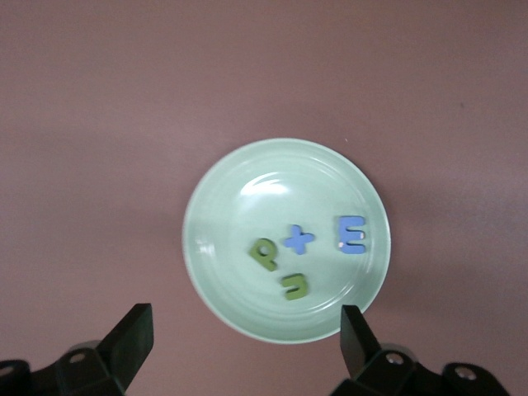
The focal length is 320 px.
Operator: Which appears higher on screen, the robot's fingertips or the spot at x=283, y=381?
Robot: the robot's fingertips
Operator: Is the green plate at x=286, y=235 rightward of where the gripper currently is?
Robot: yes
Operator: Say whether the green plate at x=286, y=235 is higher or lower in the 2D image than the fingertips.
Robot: higher
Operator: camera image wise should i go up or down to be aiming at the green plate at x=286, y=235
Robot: up
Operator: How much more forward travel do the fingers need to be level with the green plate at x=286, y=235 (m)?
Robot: 0.165 metres
